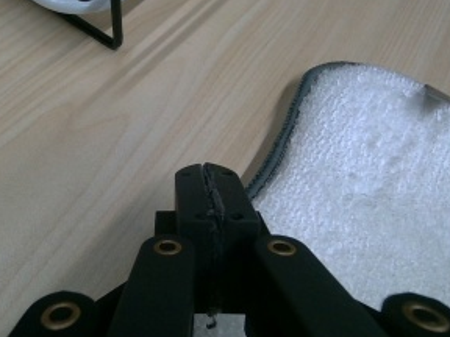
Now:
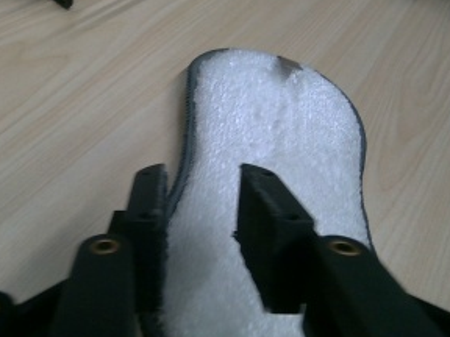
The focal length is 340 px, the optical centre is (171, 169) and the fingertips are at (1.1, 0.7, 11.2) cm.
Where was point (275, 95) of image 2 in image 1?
[404, 128]
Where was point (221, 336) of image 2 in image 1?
out of view
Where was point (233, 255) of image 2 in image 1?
out of view
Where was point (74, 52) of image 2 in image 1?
[132, 108]
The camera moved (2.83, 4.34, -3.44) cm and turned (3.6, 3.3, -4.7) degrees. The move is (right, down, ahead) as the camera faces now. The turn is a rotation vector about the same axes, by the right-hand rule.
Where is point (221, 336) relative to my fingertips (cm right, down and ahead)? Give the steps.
Match in image 1: out of view, so can't triangulate
Depth by eye: about 9.8 cm
Right of the camera = (x - centre x) * depth / focal length = (221 - 171) * 9.8 / 340 = 1.4 cm
Down from the camera = (y - centre y) * depth / focal length = (336 - 169) * 9.8 / 340 = 4.8 cm
From the fingertips = (right, down, depth) - fingertips = (1.4, 4.8, 9.8) - (1.1, 0.7, 11.2) = (0.3, 4.1, -1.4) cm
Would the fingertips close on that exact spot? no
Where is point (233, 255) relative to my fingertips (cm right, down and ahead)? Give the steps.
Match in image 1: out of view, so can't triangulate
Depth by eye: about 11.7 cm
Right of the camera = (x - centre x) * depth / focal length = (233 - 171) * 11.7 / 340 = 2.1 cm
Down from the camera = (y - centre y) * depth / focal length = (255 - 169) * 11.7 / 340 = 3.0 cm
From the fingertips = (right, down, depth) - fingertips = (2.1, 3.0, 11.7) - (1.1, 0.7, 11.2) = (1.0, 2.3, 0.5) cm
Would the fingertips close on that exact spot? no
